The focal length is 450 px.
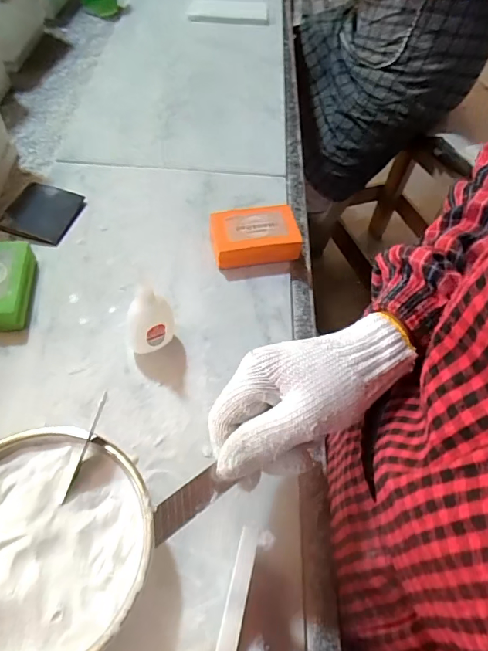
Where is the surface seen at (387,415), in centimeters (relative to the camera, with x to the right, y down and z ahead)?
(9.1, 5.8, 29.2)

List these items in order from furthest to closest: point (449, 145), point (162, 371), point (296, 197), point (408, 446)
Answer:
point (449, 145)
point (296, 197)
point (162, 371)
point (408, 446)

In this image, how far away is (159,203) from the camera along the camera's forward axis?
544 millimetres

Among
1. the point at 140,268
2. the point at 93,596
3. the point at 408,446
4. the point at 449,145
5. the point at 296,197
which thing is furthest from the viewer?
the point at 449,145

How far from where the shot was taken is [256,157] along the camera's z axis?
0.614 m

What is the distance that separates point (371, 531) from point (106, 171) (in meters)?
0.514

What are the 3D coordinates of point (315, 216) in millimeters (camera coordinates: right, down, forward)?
(184, -284, 1166)

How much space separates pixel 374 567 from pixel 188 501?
12.4cm

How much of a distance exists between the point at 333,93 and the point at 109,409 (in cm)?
95.2

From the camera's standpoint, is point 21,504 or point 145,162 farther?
point 145,162

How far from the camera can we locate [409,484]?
218 millimetres

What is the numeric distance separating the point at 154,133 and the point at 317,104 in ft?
2.099

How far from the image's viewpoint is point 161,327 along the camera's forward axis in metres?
0.408

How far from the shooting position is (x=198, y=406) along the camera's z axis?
0.395 m

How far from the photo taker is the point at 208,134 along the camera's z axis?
0.629 metres

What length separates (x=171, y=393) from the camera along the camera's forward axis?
40.1 centimetres

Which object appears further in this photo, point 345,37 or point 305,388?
point 345,37

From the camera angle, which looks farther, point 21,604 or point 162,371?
point 162,371

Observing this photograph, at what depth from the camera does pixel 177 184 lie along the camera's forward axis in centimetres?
56.8

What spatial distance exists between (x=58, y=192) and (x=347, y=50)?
79.5 cm

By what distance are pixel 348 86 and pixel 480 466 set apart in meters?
1.010

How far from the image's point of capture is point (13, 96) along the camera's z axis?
27.43 inches

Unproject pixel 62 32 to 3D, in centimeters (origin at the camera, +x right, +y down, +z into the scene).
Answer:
(-35.2, -57.0, 84.6)
